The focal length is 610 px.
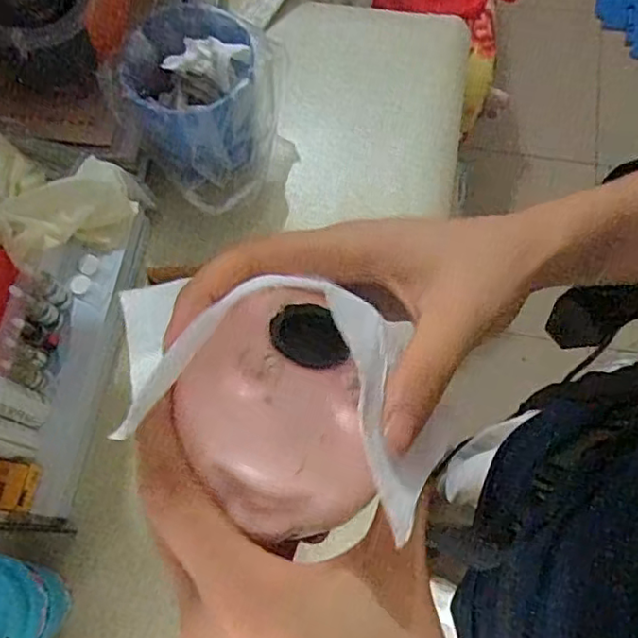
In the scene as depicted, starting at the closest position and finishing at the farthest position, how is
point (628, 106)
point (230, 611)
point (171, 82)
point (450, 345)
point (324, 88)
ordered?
point (230, 611), point (450, 345), point (171, 82), point (324, 88), point (628, 106)

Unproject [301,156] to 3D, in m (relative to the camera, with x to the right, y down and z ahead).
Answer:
(-0.020, -0.183, 0.697)

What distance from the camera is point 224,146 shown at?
602mm

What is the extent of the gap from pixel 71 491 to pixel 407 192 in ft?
1.54

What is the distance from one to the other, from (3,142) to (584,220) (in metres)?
0.53

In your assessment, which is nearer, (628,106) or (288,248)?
(288,248)

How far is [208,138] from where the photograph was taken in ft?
1.93

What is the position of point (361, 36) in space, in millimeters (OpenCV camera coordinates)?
(50, -338, 749)

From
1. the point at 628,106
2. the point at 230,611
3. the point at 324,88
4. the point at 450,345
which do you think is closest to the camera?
the point at 230,611

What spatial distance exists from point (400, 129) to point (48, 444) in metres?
0.50

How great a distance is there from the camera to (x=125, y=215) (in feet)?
1.94

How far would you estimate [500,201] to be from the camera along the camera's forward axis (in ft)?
5.09

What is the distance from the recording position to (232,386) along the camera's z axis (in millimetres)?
200

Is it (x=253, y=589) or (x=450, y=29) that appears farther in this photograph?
(x=450, y=29)

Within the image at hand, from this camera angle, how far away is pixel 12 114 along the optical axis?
60.3 cm

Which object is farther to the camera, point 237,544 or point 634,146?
point 634,146

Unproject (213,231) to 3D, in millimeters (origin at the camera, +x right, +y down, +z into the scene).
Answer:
(-117, -96, 673)

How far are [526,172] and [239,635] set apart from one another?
1.53m

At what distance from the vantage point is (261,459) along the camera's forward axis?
7.87 inches

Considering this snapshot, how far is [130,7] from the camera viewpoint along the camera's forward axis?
59.0 cm

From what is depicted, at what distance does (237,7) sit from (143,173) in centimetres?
27.9

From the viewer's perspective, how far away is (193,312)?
231mm

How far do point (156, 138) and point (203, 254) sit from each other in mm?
149
